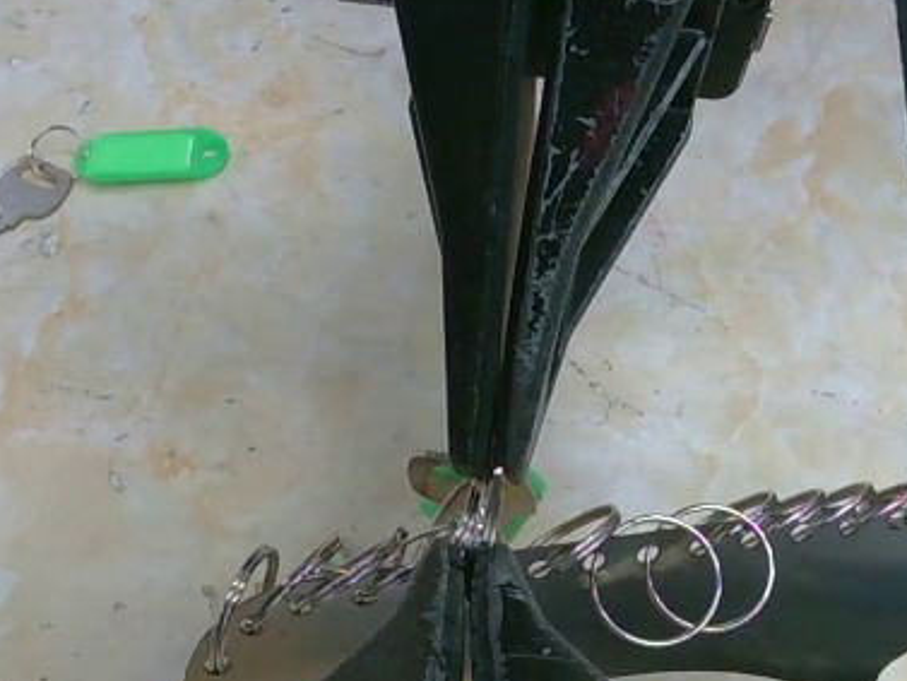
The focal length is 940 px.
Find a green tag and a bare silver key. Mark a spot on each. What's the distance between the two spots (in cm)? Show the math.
Green tag: at (126, 157), depth ≈ 29.4 cm
Bare silver key: at (30, 188), depth ≈ 29.5 cm
Difference across the image ≈ 3.2 cm
Depth difference = 29.5 − 29.4 = 0.1 cm
Total distance = √(difference across the image² + depth difference²) = √(3.2² + 0.1²) = 3.2 cm
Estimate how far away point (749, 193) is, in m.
0.295
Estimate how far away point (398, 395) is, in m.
0.262
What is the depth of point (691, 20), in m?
0.149
